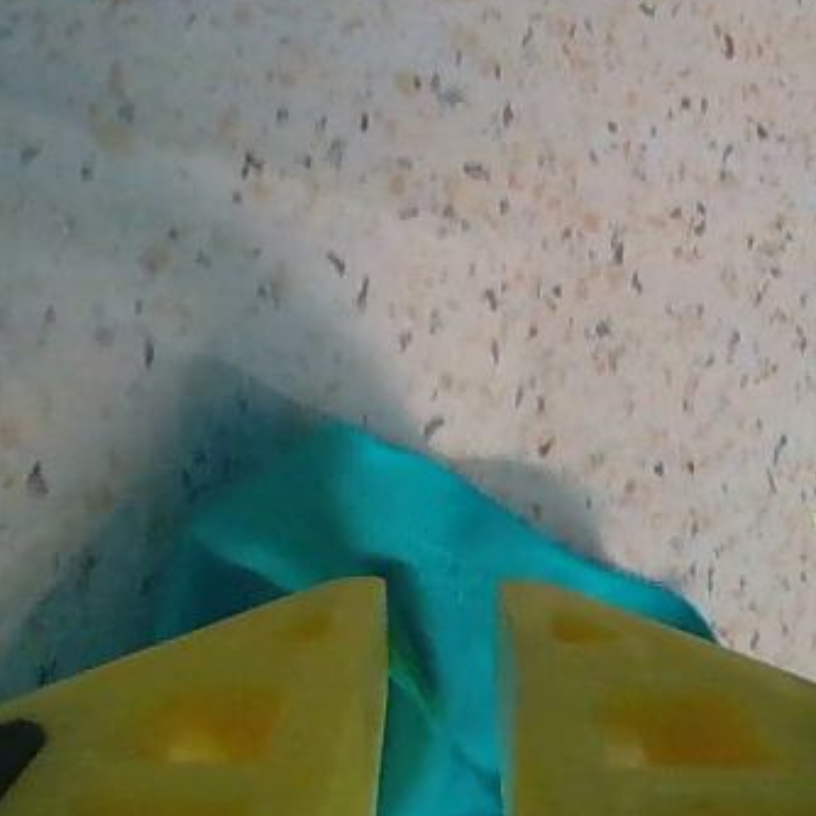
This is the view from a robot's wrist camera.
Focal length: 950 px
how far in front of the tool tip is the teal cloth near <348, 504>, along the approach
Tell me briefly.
Approx. 3.7 centimetres.

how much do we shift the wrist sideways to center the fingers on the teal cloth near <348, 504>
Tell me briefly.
For the teal cloth near <348, 504>: 1.3 centimetres left.

